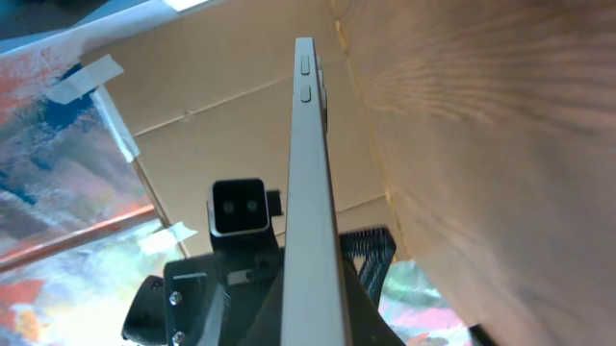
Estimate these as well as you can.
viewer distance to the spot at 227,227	23.0 cm
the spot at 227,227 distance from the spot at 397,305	87.2 cm
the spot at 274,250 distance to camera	23.4 cm
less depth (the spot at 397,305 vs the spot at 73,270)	the spot at 73,270
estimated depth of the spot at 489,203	35.9 cm
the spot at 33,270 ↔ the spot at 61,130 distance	38.9 cm
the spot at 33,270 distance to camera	80.6 cm
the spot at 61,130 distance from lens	72.5 cm
